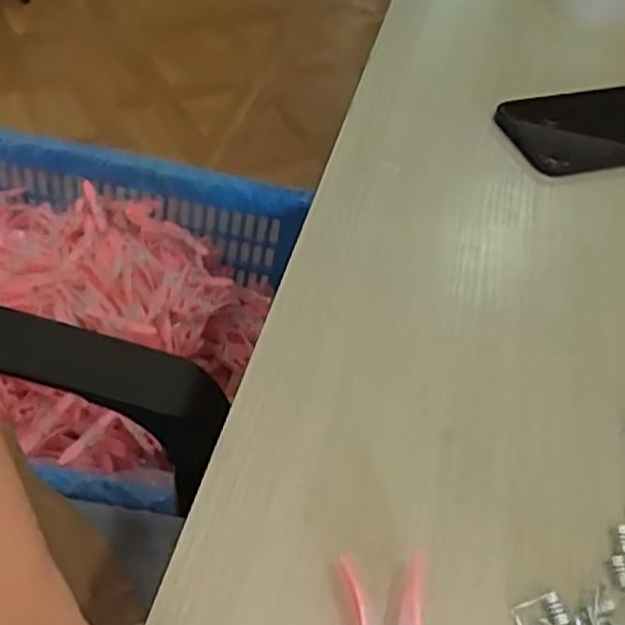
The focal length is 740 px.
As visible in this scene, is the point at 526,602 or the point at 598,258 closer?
the point at 526,602

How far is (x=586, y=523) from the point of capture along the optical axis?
0.35 m

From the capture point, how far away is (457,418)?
367 mm

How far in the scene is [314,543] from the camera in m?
0.31

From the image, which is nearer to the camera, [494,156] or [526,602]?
[526,602]

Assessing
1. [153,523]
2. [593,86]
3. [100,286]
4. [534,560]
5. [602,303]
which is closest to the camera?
[534,560]

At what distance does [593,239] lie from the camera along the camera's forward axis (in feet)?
1.60

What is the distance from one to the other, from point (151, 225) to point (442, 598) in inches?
28.98

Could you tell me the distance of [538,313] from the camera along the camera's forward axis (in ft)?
1.42

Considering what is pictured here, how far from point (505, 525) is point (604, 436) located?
83 mm

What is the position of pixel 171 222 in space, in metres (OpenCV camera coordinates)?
(-0.186, -0.118, 0.966)

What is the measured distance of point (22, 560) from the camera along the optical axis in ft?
0.83

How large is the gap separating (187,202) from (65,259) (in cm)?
19.4

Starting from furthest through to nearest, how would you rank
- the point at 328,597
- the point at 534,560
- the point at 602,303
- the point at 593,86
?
the point at 593,86 > the point at 602,303 > the point at 534,560 > the point at 328,597

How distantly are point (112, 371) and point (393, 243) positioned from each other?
198 millimetres

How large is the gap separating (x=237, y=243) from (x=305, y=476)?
0.72m

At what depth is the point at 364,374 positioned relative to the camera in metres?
0.37

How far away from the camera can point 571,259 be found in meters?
0.47

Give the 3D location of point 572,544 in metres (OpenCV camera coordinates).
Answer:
(0.116, 0.104, 0.340)

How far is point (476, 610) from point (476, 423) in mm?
91

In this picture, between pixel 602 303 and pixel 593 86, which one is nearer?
pixel 602 303

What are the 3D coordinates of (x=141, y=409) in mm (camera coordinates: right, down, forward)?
(-112, 63, 485)

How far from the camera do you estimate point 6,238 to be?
2.900 ft
